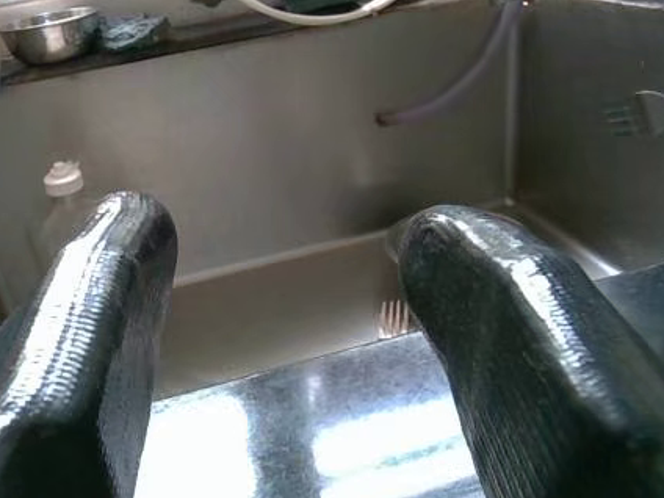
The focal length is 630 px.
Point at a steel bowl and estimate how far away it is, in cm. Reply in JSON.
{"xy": [61, 35], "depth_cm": 50.1}
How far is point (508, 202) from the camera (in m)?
0.638
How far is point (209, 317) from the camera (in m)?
0.554
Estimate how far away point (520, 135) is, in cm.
60.4
